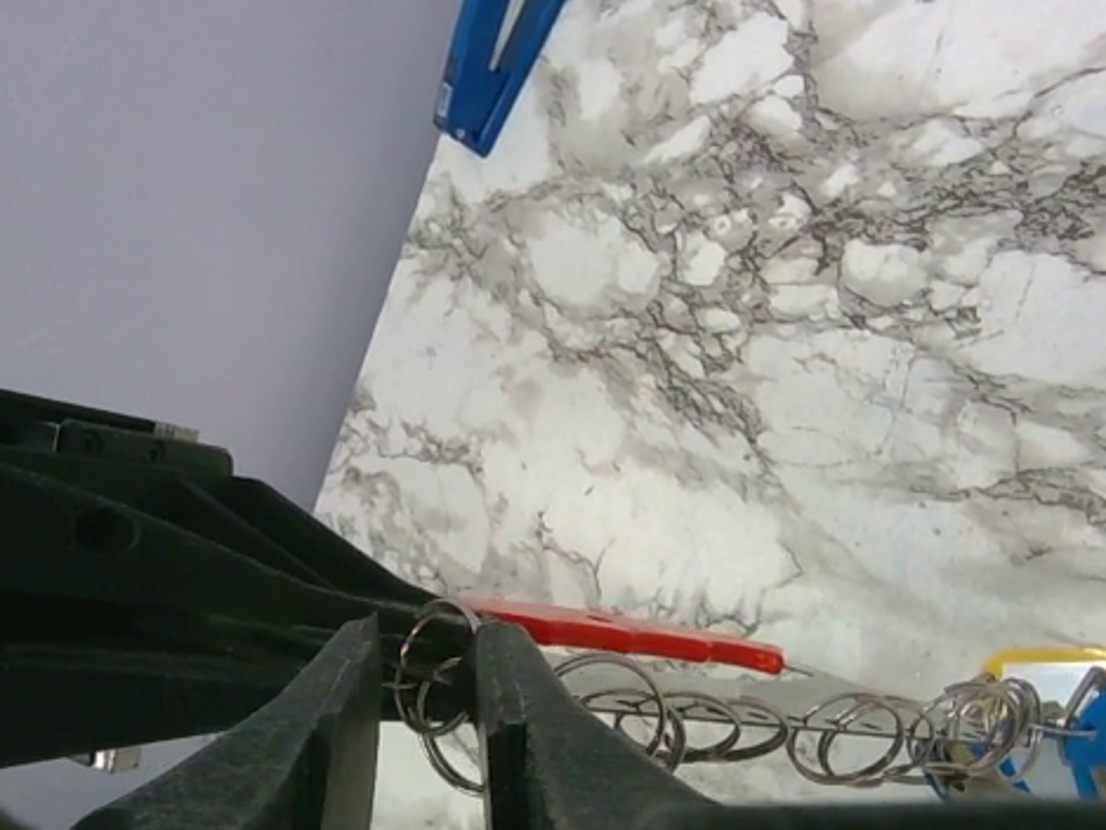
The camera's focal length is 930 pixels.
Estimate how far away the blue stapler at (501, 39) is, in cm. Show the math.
Physical size ≈ 5.2 cm
Endpoints: (459, 18), (537, 57)
Apparent size = √((537 - 459)² + (57 - 18)²) = 87 px
Distance = focal length · physical size / apparent size = 930 · 5.2 / 87 = 55.6 cm
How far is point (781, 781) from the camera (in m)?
0.342
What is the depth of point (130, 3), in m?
0.564
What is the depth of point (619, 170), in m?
0.481
